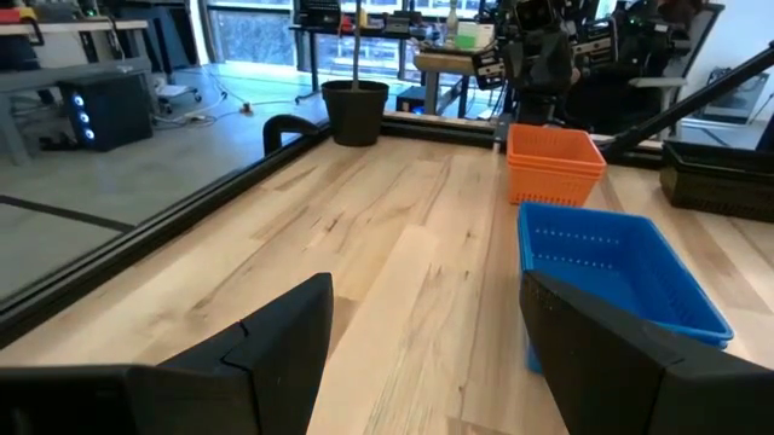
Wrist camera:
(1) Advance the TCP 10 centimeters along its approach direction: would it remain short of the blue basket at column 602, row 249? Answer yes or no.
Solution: yes
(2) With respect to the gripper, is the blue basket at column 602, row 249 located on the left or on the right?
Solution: Right, no doubt.
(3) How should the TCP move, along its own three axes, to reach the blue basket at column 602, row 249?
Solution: Shift 18.7 centimeters to the right, 9.3 centimeters down and 23.7 centimeters forward.
